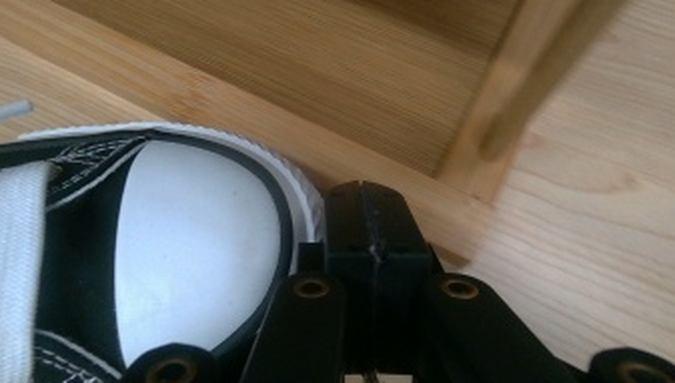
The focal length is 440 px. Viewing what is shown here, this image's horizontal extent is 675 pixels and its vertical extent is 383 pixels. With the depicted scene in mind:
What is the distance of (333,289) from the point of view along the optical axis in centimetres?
7.3

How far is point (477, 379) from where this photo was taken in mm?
55

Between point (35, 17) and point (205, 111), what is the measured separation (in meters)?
0.082

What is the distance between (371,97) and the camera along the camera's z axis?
16.1 cm

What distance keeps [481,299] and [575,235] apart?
9.5cm

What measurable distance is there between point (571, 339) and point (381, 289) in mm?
89

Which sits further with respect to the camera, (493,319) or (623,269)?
(623,269)

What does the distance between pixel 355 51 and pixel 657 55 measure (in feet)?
0.388

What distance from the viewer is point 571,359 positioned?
13.4 centimetres

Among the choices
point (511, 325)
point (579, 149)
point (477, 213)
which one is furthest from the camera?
point (579, 149)

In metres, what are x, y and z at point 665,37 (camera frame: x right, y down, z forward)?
(0.130, -0.061, 0.179)

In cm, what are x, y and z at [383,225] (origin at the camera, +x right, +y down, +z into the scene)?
(0.9, 0.7, 8.8)

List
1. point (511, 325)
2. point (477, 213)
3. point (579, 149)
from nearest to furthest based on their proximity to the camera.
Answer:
point (511, 325) < point (477, 213) < point (579, 149)

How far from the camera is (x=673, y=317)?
139 mm

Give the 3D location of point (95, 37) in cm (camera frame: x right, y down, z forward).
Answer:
(-9.3, -6.0, 16.4)

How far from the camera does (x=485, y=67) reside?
16.6 centimetres

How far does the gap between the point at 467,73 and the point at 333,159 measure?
62 mm

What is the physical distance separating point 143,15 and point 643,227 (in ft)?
0.660

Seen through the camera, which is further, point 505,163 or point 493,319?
point 505,163

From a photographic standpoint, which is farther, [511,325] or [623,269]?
[623,269]

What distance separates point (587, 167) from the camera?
15.7 cm

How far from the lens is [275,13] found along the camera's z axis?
6.87 inches

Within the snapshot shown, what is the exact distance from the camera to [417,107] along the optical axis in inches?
6.28
